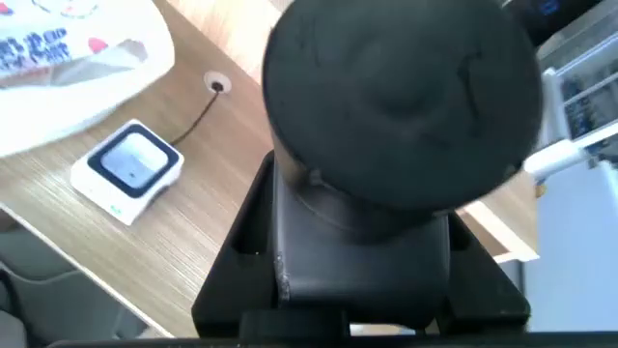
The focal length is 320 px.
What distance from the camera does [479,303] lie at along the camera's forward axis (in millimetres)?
75

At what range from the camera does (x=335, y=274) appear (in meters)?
0.07

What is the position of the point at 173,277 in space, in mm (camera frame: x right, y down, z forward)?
(-178, 138, 413)

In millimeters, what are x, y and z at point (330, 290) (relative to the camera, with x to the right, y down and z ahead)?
(5, 25, 68)

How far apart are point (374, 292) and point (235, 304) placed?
0.03 m

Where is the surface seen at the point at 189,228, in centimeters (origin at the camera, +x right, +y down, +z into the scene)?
(-16.9, 8.0, 44.9)

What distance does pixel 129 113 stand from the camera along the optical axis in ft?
1.56

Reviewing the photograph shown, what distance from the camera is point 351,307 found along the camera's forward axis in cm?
7.0

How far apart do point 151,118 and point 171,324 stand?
298 millimetres

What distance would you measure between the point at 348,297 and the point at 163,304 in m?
0.40

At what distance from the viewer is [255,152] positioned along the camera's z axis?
1.836 feet

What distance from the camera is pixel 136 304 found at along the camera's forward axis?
0.38 meters

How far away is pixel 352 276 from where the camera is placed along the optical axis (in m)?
0.07

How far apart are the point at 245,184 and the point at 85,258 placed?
23.7 centimetres

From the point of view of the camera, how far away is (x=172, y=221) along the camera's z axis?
0.44 metres

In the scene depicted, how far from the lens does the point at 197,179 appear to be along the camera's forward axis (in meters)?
0.48

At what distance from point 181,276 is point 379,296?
0.41m
